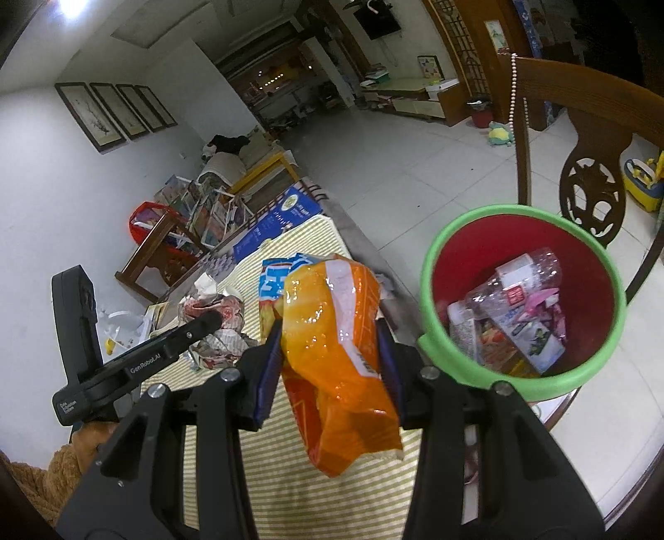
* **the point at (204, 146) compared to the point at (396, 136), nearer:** The point at (396, 136)
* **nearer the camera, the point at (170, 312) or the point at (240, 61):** The point at (170, 312)
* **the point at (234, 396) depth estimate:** 0.2 feet
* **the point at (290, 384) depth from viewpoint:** 0.3 feet
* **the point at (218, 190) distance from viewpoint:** 6.3 feet
